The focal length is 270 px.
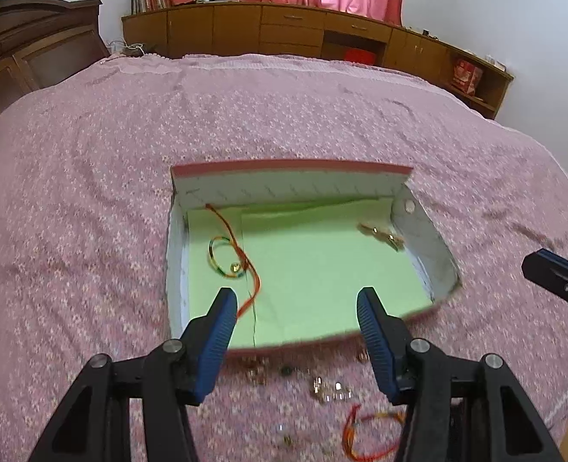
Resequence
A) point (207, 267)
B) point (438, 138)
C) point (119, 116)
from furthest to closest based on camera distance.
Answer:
point (438, 138), point (119, 116), point (207, 267)

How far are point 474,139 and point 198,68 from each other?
36.79 inches

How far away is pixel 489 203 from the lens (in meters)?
0.383

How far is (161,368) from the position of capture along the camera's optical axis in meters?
0.065

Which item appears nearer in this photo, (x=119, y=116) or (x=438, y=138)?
(x=119, y=116)

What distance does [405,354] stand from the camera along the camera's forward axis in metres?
0.070

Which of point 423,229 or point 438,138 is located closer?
point 423,229

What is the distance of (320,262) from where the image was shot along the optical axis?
11.16 inches

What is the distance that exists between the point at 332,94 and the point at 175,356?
2.047ft

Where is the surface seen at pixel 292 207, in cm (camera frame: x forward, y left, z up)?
(31.0, -1.0, 2.8)

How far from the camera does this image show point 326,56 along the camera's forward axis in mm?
1889

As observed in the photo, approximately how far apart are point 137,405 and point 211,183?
0.737 feet

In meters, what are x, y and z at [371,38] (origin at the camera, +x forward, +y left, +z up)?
(1.721, -0.727, 1.636)

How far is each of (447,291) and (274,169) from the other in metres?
0.225

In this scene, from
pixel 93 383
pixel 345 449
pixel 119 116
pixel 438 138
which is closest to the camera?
pixel 93 383

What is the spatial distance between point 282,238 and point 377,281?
117 mm

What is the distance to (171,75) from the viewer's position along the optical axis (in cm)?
74.4

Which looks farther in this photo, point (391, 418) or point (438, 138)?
point (438, 138)

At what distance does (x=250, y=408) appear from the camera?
0.184m

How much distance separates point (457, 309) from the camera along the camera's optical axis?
250mm

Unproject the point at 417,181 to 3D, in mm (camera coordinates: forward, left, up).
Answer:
(393, -220, 83)

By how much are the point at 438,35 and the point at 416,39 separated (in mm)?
678

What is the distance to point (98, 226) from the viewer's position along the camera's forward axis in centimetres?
27.4
